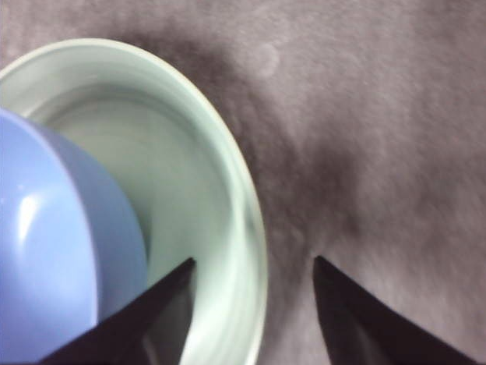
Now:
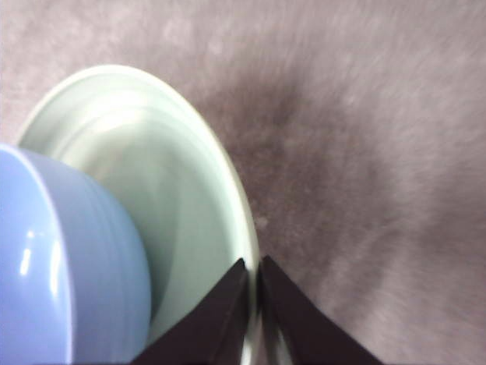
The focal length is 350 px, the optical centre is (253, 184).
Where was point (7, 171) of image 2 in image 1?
out of view
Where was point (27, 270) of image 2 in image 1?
out of view
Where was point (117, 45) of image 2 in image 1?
out of view
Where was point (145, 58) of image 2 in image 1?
out of view
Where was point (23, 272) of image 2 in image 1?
out of view
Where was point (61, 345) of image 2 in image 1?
out of view
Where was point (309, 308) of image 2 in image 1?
on the gripper
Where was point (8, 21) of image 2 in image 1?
out of view
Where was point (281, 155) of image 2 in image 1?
out of view
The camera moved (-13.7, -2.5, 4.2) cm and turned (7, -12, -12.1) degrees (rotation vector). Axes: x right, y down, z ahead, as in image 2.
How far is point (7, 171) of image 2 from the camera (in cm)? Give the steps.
Same point in image 1: out of view, so can't triangulate
Depth ≈ 17.3 cm
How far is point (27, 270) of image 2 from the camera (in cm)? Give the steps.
Same point in image 1: out of view, so can't triangulate
Depth ≈ 19.1 cm
